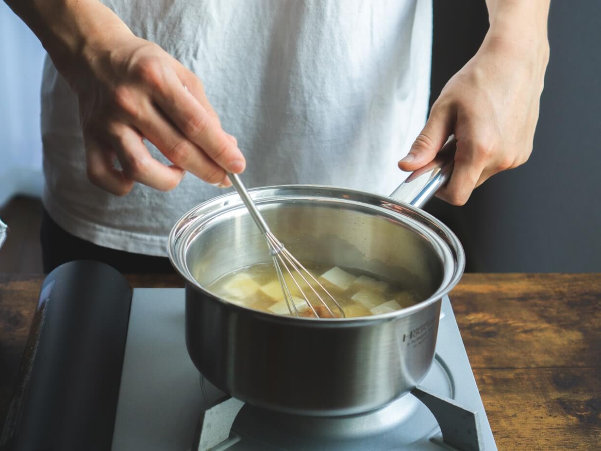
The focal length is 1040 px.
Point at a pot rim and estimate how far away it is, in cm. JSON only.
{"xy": [323, 193], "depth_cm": 77.8}
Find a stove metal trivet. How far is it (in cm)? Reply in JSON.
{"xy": [440, 407], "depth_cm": 68.7}
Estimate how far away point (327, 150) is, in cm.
95.5
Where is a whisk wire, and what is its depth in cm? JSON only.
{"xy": [283, 257], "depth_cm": 80.6}
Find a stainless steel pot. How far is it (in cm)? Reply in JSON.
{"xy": [315, 343], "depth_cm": 62.4}
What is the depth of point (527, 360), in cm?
80.6
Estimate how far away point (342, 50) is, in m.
0.92
